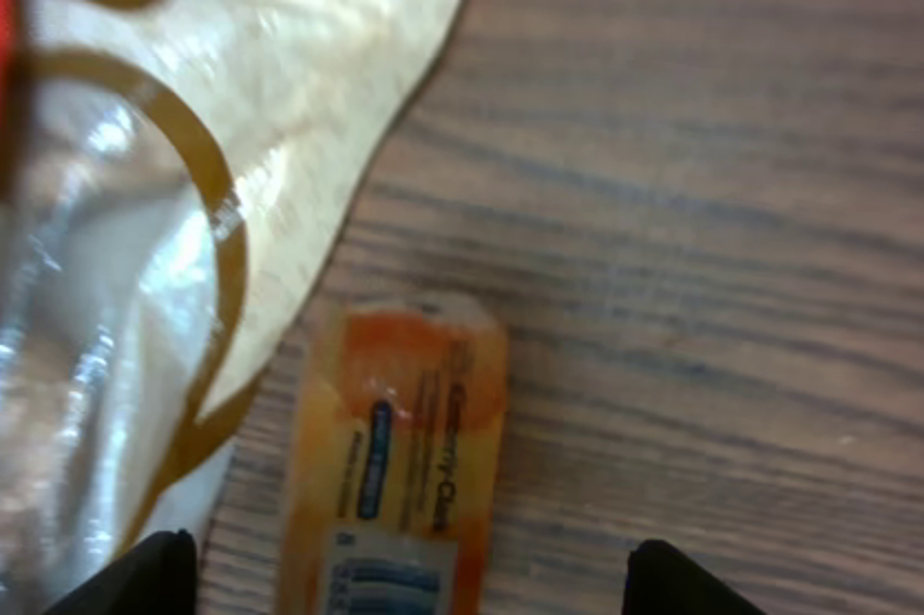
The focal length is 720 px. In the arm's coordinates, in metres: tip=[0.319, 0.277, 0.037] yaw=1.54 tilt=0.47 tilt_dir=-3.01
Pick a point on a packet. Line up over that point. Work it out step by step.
Packet: at (390, 481)
Spot straight below the gripper: (414, 574)
Gap right in the picture ~ -0.002 m
Gap up in the picture ~ 0.015 m
Picture right, in the arm's axes = (cos(yaw), sin(yaw)) = (cos(1.54), sin(1.54)) = (0.031, 1.000)
Picture up, in the arm's axes = (-sin(yaw), cos(yaw)) = (-1.000, 0.031)
Move = gap right * picture right + gap up * picture up = -0.002 * (0.031, 1.000) + 0.015 * (-1.000, 0.031) = (-0.015, -0.002) m
Target = tip + move = (0.319, 0.277) + (-0.015, -0.002) = (0.304, 0.275) m
Length of the move = sqrt((-0.015)**2 + (-0.002)**2) = 0.015 m
Lined up before the move (within 0.02 m)? 0.015 < 0.02, so yes
